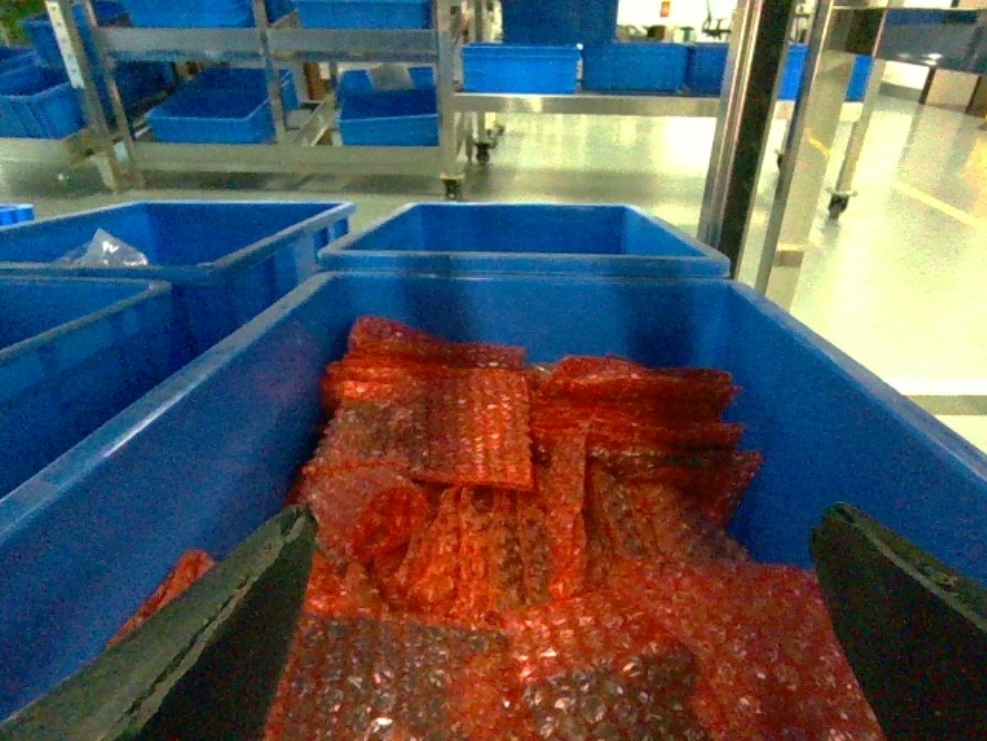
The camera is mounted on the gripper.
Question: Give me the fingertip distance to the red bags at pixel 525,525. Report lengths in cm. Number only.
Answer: 24.5

